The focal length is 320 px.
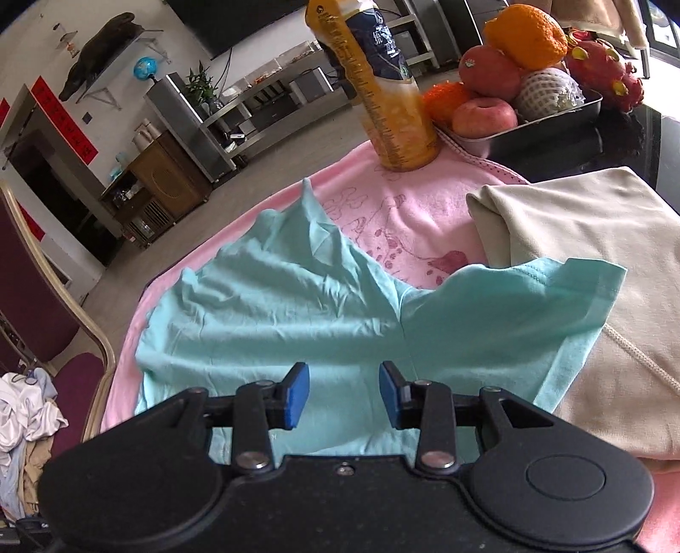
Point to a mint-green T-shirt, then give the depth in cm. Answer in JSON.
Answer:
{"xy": [272, 314], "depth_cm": 32.5}

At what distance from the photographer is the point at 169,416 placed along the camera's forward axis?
72mm

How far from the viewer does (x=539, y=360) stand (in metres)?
0.15

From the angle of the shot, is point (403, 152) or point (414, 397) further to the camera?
point (403, 152)

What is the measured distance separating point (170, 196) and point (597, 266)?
245.5cm

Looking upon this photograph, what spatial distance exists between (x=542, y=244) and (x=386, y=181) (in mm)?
243

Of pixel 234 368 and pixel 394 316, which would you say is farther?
pixel 234 368

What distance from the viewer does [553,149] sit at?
1.004ft

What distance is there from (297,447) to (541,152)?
16.28 inches

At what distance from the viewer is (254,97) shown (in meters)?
1.85

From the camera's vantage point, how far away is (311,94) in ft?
5.86

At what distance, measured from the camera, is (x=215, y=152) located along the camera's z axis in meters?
1.99

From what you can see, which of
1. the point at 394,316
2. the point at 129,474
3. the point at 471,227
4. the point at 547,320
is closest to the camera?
the point at 129,474

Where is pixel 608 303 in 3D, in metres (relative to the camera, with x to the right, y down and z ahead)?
(0.142, 0.005, 0.128)

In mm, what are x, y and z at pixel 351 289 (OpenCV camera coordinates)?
(5, -4, 286)

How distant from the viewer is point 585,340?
13.6cm

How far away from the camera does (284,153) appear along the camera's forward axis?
1925 millimetres

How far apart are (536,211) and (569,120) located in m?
0.20
